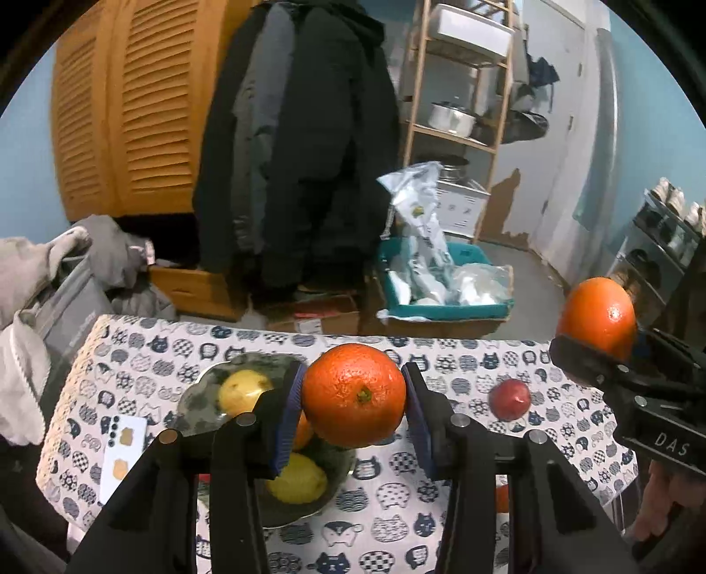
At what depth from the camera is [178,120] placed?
18.05 inches

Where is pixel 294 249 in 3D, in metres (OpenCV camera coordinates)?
(-0.127, -0.108, 0.590)

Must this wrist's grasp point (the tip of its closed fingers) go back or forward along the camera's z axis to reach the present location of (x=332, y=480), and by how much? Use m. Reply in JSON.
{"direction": "forward", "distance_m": 0.132}

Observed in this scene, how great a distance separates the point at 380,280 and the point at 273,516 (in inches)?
22.01

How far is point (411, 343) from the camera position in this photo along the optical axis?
455 millimetres

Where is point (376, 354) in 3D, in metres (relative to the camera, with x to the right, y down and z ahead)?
(0.010, 0.022, 0.103)

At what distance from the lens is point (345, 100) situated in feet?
1.500

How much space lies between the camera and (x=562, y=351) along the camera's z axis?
0.362 ft

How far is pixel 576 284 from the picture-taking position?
124.0cm

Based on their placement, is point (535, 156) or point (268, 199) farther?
point (535, 156)

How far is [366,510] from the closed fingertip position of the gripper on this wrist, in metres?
0.252

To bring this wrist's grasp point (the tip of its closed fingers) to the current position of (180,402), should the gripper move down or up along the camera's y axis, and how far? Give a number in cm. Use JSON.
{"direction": "down", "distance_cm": 10.7}

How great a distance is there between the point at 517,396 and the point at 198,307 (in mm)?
951

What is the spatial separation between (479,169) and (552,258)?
1.099 m

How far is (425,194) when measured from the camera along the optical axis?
62.6 centimetres

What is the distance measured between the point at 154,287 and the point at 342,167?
754mm

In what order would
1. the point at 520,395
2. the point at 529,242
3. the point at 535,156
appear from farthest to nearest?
the point at 529,242
the point at 535,156
the point at 520,395

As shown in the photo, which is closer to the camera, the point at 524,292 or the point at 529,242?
the point at 524,292

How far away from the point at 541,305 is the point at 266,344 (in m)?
1.487

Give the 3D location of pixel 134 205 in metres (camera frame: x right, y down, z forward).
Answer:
(-0.659, -0.281, 0.593)

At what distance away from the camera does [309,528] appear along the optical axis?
23.6 centimetres

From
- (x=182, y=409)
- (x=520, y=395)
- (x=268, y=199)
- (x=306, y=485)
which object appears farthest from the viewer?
(x=268, y=199)

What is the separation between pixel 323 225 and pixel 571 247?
5.677ft

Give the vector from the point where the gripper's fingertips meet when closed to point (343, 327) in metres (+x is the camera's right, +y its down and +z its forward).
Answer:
(-0.023, 0.054, 0.687)

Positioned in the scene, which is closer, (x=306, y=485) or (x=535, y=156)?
(x=306, y=485)

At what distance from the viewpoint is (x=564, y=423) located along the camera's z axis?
1.186 ft

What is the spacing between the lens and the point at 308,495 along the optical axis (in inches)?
9.18
